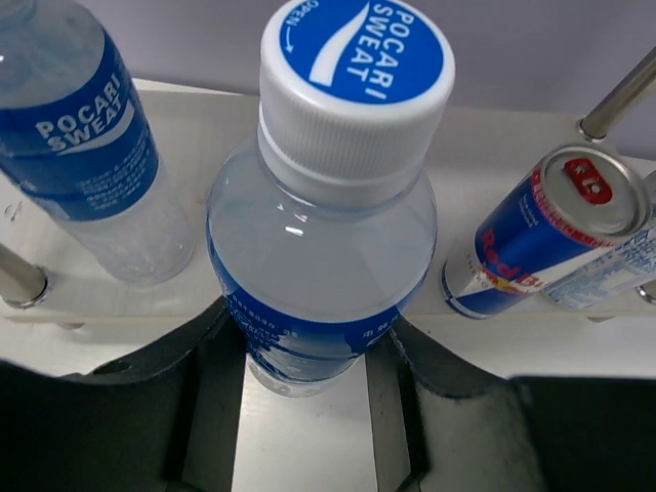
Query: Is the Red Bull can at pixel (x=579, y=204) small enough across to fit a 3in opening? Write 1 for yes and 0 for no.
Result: 1
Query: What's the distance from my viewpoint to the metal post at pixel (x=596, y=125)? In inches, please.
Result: It's roughly 14.6in from the lens.
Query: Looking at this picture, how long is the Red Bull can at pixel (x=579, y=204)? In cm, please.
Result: 13.3cm end to end.
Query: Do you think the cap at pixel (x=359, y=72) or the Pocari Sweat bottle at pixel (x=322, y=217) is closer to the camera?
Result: The cap is closer.
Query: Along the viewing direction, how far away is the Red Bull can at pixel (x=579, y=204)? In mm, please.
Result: About 178mm.
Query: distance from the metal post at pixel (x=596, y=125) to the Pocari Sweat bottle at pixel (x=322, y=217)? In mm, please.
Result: 401mm
